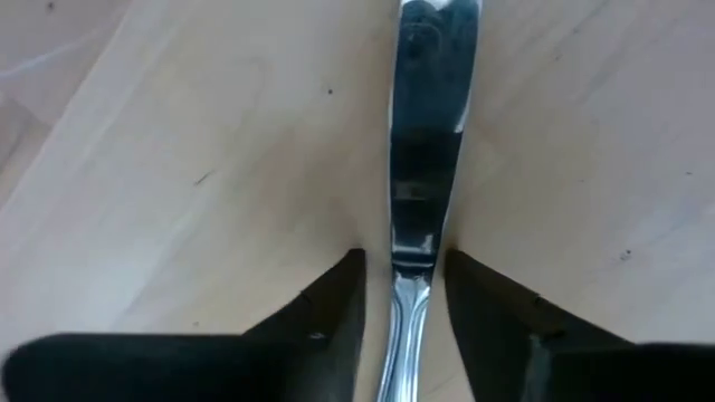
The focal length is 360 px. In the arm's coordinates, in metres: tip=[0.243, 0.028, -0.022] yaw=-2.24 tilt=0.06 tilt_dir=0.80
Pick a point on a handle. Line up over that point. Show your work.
Handle: at (410, 286)
Where the gripper would land: (394, 267)
Error right in the picture ≈ 0.004 m
Error up in the picture ≈ 0.002 m
Picture right, in the arm's axes = (cos(yaw), sin(yaw)) = (cos(-2.24), sin(-2.24)) = (-0.620, -0.784)
Picture up, in the arm's axes = (-sin(yaw), cos(yaw)) = (0.784, -0.620)
Move = error right × picture right + error up × picture up = 0.004 × (-0.620, -0.784) + 0.002 × (0.784, -0.620) = (-0.001, -0.004) m
New position = tip + move = (0.243, 0.028) + (-0.001, -0.004) = (0.242, 0.024) m
Length of the move = √((-0.001)² + (-0.004)²) = 0.004 m
Already lined up (within 0.02 m)? 0.004 < 0.02, so yes
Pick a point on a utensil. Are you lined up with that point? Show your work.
Utensil: at (438, 21)
Where the gripper would land: (394, 267)
Error right in the picture ≈ 0.006 m
Error up in the picture ≈ 0.065 m
Picture right, in the arm's axes = (cos(yaw), sin(yaw)) = (cos(-2.24), sin(-2.24)) = (-0.620, -0.784)
Picture up, in the arm's axes = (-sin(yaw), cos(yaw)) = (0.784, -0.620)
Move = error right × picture right + error up × picture up = 0.006 × (-0.620, -0.784) + 0.065 × (0.784, -0.620) = (0.047, -0.045) m
New position = tip + move = (0.243, 0.028) + (0.047, -0.045) = (0.290, -0.017) m
Length of the move = √(0.047² + (-0.045)²) = 0.065 m
Lined up (within 0.02 m)? 0.065 ≥ 0.02, so no
